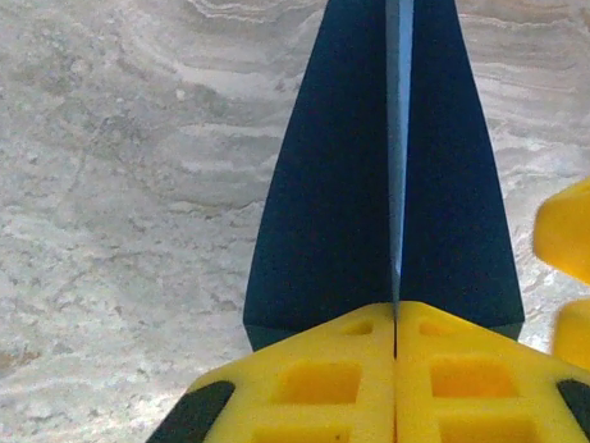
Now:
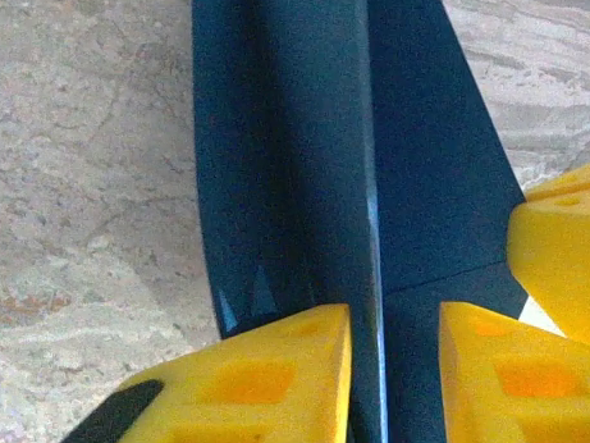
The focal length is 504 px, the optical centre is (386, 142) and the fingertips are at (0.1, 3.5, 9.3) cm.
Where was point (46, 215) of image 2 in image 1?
[18, 276]
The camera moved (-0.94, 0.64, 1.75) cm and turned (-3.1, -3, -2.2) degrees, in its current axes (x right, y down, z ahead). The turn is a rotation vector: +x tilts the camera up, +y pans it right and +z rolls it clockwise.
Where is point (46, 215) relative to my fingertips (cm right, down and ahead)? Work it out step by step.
Same point in image 1: (18, 276)
Lens distortion: small
Corrected for the turn = (18, 276) rotated by (3.1, 3, 2.2) degrees = (57, 230)
Disparity in y = 230 - 215 = 15 px
Pixels from centre = 230 - 142 = 88 px
Depth = (focal length * move down - pixels from centre * move ahead) / disparity = (504 * 0.64 - 88 * 1.75) / 15 = (322.56 - 154) / 15 = 168.56 / 15 = 11.2 cm
Right of the camera = (x - centre x) * depth / focal length = (46 - 386) * 11.2 / 504 = -7.6 cm
Down from the camera = (y - centre y) * depth / focal length = (215 - 142) * 11.2 / 504 = 1.6 cm
From the fingertips = (right, down, depth) - fingertips = (-7.6, 1.6, 11.2) - (0.1, 3.5, 9.3) = (-7.7, -1.9, 1.9) cm
Would closing now pinch that exact spot? no
